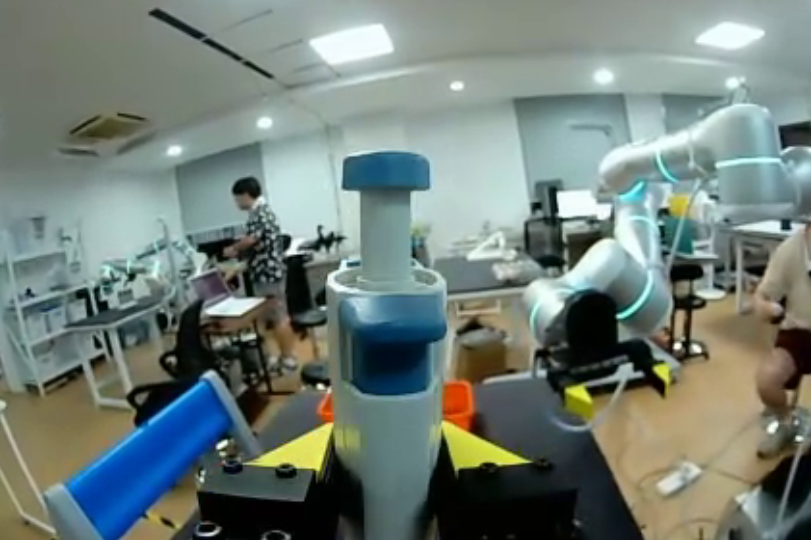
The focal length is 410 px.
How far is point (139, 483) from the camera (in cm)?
31.1
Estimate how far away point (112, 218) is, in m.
4.71
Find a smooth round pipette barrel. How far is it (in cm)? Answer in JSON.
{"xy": [384, 176], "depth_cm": 7.3}
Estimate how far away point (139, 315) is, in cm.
275.1
